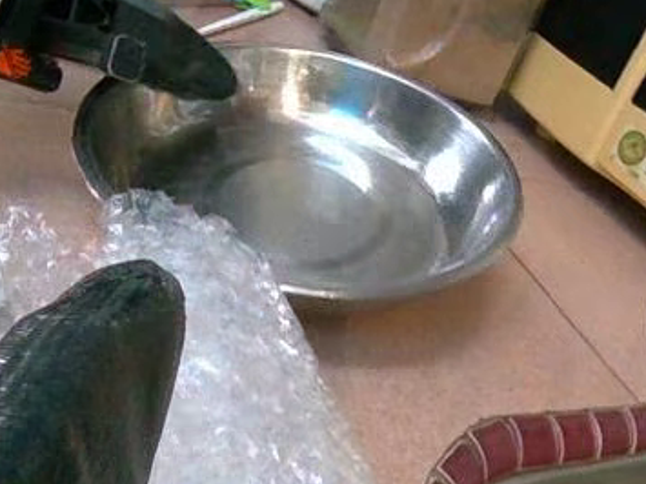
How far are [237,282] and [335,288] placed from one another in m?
0.06

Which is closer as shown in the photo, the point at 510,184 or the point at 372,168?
the point at 510,184

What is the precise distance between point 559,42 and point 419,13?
0.09 m

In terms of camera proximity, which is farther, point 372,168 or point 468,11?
point 468,11

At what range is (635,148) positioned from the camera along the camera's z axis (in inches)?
15.43

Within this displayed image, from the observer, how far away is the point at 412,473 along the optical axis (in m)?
0.20

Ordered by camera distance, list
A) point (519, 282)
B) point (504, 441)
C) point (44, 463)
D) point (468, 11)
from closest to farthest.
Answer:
point (44, 463), point (504, 441), point (519, 282), point (468, 11)

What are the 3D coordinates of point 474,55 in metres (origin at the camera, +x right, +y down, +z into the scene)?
(0.095, -0.117, 0.453)

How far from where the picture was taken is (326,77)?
0.33m

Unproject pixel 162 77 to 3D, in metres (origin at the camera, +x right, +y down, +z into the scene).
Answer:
(-0.058, -0.059, 0.270)

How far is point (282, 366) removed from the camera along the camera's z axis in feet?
0.52

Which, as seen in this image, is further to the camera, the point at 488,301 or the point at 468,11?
the point at 468,11

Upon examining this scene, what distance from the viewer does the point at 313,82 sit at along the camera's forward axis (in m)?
0.33

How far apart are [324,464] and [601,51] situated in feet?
1.17

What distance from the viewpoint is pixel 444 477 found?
0.683ft

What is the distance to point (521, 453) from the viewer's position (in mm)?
232

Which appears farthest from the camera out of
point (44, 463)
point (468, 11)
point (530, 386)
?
point (468, 11)

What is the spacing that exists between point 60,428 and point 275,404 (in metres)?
0.09

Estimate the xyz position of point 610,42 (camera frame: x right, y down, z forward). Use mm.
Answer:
(166, -115, 412)

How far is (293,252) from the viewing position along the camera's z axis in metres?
0.27

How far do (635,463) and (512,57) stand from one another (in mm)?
285

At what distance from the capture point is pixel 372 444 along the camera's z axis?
8.26 inches

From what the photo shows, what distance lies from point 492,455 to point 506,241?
0.08m
